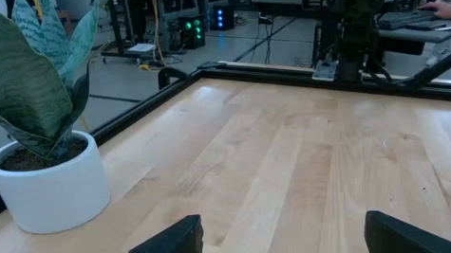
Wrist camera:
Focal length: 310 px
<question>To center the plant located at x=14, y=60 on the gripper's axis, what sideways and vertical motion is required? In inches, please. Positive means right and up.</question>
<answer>(-7.1, 2.1)</answer>
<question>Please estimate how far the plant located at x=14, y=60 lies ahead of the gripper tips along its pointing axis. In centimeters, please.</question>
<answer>13.2</answer>
